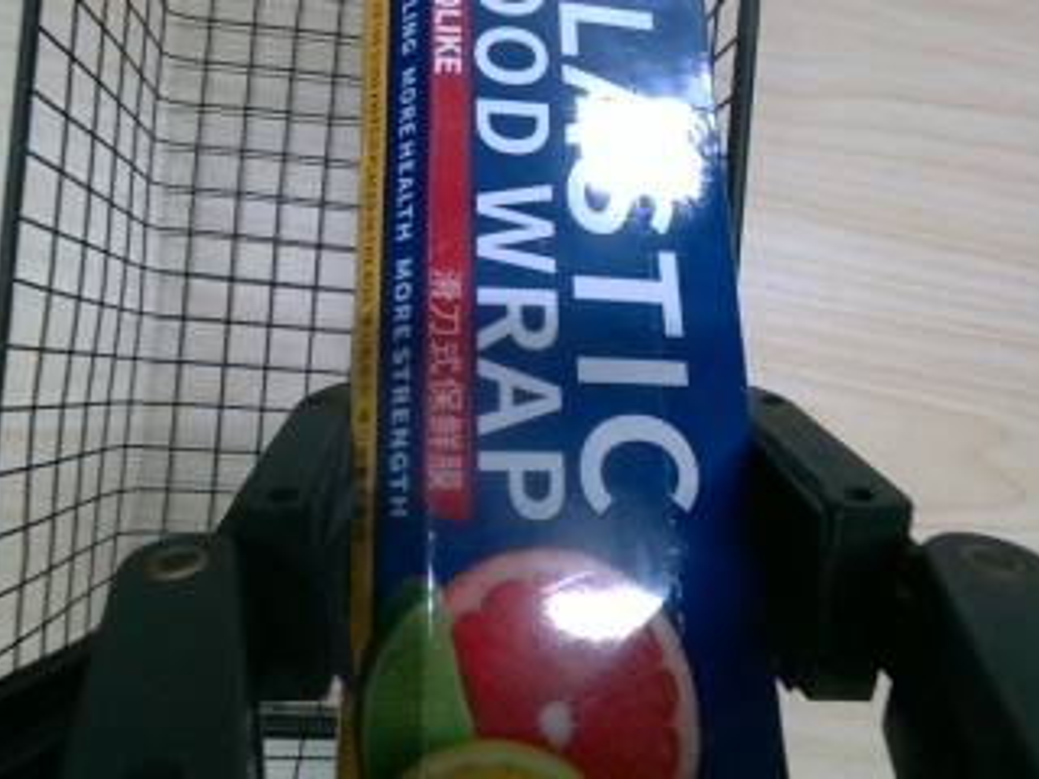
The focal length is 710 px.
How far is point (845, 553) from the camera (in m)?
0.072
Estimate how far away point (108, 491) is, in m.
0.209
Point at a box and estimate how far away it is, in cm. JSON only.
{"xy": [560, 657], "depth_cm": 7.7}
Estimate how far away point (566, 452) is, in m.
0.083
